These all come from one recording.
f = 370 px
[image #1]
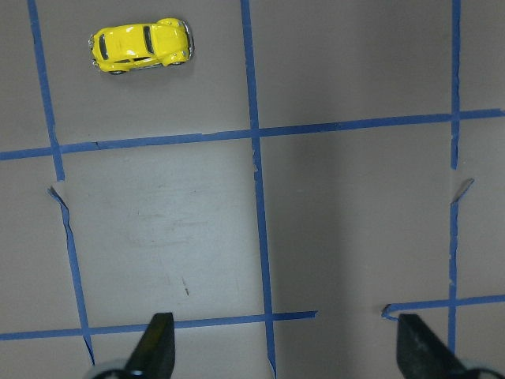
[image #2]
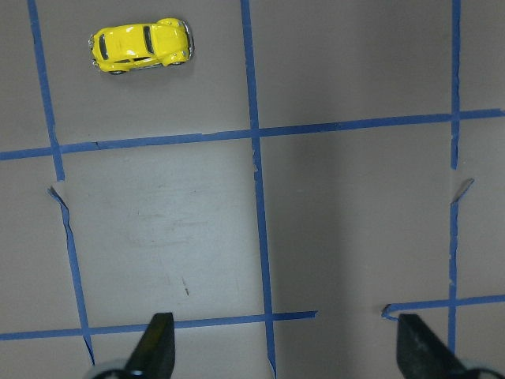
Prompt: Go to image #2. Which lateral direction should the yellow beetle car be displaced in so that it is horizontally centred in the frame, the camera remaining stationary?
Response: right

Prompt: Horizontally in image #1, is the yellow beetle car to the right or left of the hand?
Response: left

